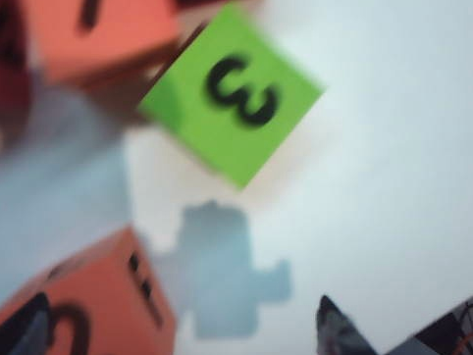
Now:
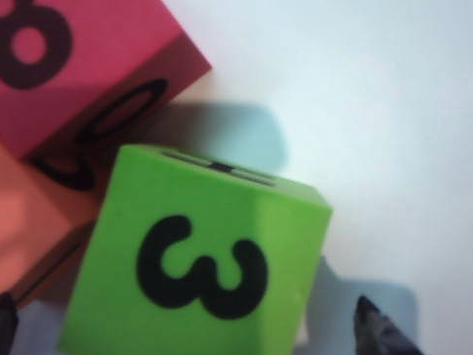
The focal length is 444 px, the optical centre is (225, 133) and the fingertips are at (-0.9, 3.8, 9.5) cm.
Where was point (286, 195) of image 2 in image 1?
[300, 74]
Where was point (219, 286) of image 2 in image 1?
[245, 110]
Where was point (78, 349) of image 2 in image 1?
[152, 111]
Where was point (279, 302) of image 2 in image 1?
[273, 131]
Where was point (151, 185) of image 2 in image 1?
[234, 32]
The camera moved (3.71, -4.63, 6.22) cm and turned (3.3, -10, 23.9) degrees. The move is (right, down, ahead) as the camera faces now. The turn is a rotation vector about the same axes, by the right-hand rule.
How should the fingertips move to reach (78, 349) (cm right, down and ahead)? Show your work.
Same point in image 1: (152, 111)
Lens distortion: small
Without the rotation = (152, 111) rotated by (-3.3, 10, -23.9) degrees = (231, 151)
Disparity in y = 151 − 349 = -198 px
Pixels from centre = 151 − 133 = 18 px
Depth = (focal length × move down − pixels from centre × move ahead) / disparity = (444 × (-4.63) − 18 × 6.22) / (-198) = (-2055.72 − 111.96) / (-198) = -2167.68 / (-198) = 10.9 cm
Right of the camera = (x − centre x) × depth / focal length = (78 − 225) × 10.9 / 444 = -3.6 cm
Down from the camera = (y − centre y) × depth / focal length = (349 − 133) × 10.9 / 444 = 5.3 cm
From the fingertips = (right, down, depth) − fingertips = (-3.6, 5.3, 10.9) − (-0.9, 3.8, 9.5) = (-2.7, 1.5, 1.4) cm
Between the fingers? no
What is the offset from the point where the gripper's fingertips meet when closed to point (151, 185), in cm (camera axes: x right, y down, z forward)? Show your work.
Same point in image 1: (234, 32)
Lens distortion: small
Without the rotation = (234, 32) rotated by (-3.3, 10, -23.9) degrees = (273, 46)
Disparity in y = 46 − 185 = -139 px
Pixels from centre = 46 − 133 = -87 px
Depth = (focal length × move down − pixels from centre × move ahead) / disparity = (444 × (-4.63) − (-87) × 6.22) / (-139) = (-2055.72 − (-541.14)) / (-139) = -1514.58 / (-139) = 10.9 cm
Right of the camera = (x − centre x) × depth / focal length = (151 − 225) × 10.9 / 444 = -1.8 cm
Down from the camera = (y − centre y) × depth / focal length = (185 − 133) × 10.9 / 444 = 1.3 cm
From the fingertips = (right, down, depth) − fingertips = (-1.8, 1.3, 10.9) − (-0.9, 3.8, 9.5) = (-0.9, -2.5, 1.4) cm
Between the fingers? no
